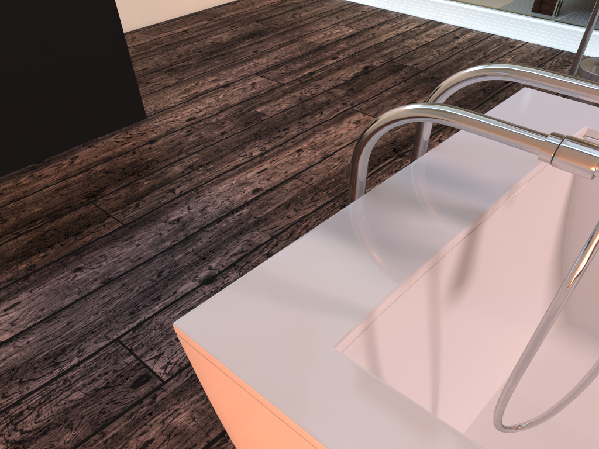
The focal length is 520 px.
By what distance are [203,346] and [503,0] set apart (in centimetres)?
321

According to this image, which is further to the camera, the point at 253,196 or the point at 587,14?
the point at 587,14

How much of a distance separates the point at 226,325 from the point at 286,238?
3.82 feet

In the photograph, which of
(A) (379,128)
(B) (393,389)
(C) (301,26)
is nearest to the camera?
(B) (393,389)

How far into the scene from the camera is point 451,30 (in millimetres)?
3204

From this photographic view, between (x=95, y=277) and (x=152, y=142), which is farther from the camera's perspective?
(x=152, y=142)

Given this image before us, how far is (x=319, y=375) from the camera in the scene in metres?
0.48

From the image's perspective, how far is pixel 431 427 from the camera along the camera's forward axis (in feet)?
1.46

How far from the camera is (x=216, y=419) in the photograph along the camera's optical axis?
3.98 feet

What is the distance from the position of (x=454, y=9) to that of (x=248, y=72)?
1.44 metres

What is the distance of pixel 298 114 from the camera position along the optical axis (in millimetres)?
2367

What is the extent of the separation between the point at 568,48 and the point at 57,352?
2970 millimetres

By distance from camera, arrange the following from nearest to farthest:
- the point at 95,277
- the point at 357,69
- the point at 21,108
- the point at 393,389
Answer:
the point at 393,389, the point at 95,277, the point at 21,108, the point at 357,69

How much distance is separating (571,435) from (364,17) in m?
3.16

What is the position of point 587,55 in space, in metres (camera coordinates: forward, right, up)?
(2.84, 1.58, 1.04)

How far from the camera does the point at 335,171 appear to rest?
1.99 m

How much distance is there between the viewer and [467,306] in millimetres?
735

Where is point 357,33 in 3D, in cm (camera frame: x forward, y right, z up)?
(320, 36, 131)

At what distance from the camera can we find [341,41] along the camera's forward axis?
10.1 ft

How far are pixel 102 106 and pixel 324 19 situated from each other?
1.83 metres

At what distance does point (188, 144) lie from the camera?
217cm

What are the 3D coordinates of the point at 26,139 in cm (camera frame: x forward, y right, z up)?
(200, -105, 41)

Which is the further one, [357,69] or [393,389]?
[357,69]
